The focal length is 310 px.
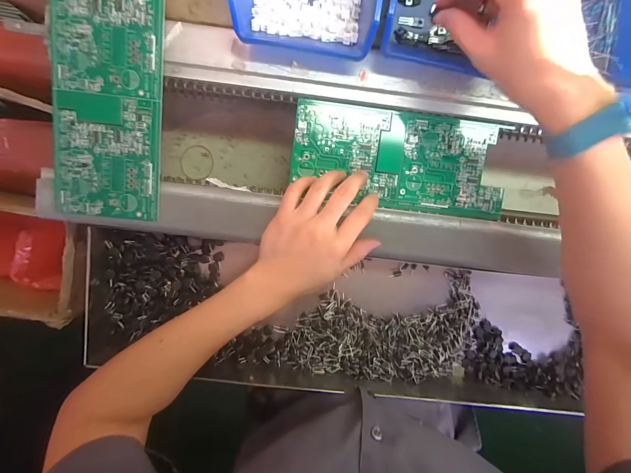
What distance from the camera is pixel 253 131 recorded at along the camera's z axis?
0.403 m

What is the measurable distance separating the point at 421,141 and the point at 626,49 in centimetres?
20.4

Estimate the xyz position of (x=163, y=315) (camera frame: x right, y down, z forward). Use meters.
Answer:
(-0.176, 0.091, 0.357)

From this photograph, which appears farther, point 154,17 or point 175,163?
point 175,163

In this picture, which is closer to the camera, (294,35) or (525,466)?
(294,35)

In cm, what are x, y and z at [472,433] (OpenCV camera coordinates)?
(20.4, 25.6, 40.0)

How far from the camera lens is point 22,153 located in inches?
15.86

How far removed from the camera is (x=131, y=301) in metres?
0.348

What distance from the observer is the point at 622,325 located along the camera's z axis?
0.229 metres

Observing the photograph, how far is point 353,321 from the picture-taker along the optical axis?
1.226 feet

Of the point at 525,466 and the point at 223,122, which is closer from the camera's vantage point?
the point at 223,122

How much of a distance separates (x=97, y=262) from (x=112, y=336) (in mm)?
95

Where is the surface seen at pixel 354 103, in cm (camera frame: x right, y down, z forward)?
(3.9, -13.3, 30.8)

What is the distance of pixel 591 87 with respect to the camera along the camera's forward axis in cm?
19.8

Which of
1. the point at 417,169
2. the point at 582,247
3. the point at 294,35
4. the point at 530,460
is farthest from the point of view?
the point at 530,460

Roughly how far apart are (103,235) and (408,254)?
1.066 feet

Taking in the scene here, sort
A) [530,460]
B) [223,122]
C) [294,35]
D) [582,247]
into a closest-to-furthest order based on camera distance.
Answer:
[582,247]
[294,35]
[223,122]
[530,460]

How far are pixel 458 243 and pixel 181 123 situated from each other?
0.363m

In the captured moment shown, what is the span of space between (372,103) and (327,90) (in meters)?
0.047

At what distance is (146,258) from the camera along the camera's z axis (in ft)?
1.134

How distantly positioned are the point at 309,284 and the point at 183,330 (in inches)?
4.85

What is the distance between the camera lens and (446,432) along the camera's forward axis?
1.297 ft

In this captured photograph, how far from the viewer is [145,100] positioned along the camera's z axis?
27.8 cm
